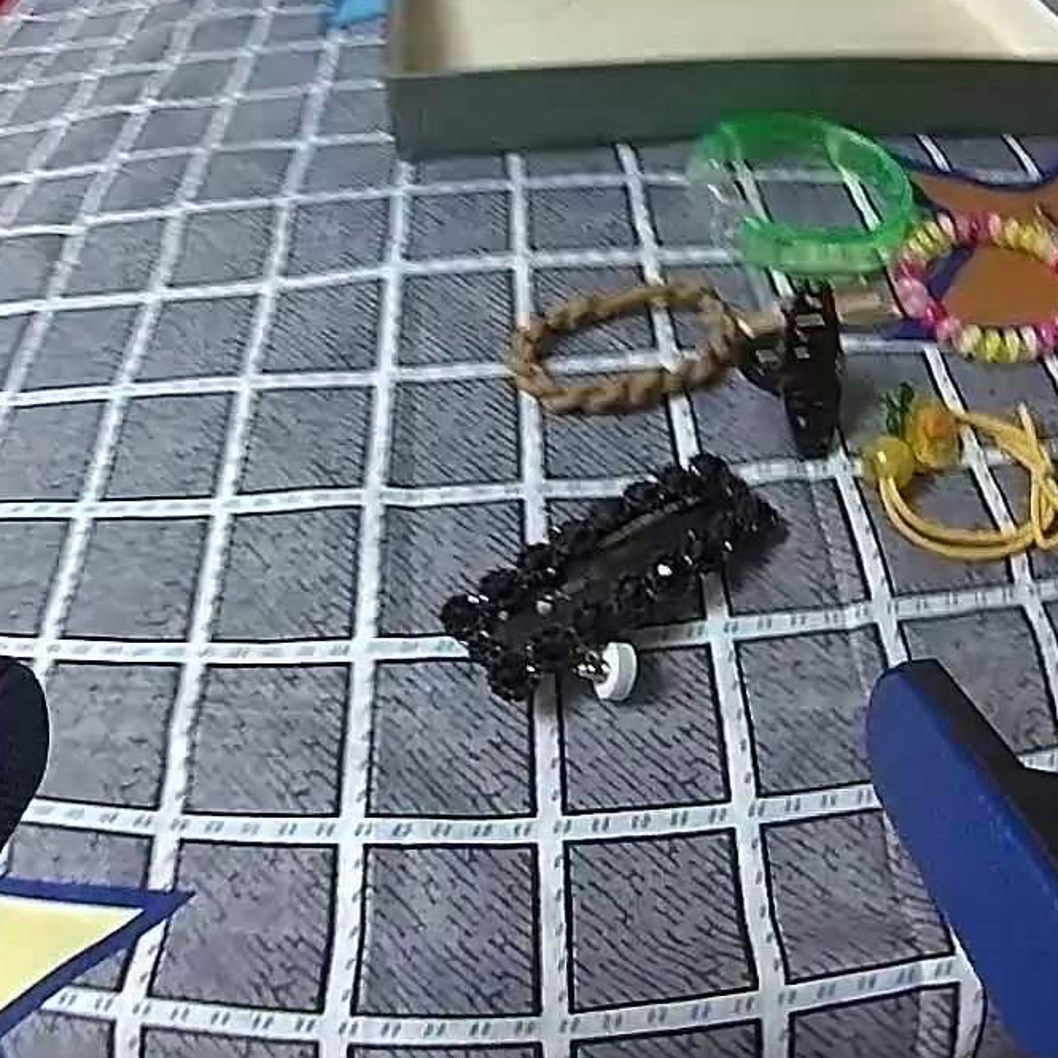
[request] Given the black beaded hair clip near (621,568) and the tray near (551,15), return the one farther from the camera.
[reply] The tray
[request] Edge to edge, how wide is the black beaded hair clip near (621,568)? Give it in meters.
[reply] ~0.028 meters
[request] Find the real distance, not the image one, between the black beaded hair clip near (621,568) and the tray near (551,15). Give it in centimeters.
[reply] ~29.2 centimeters
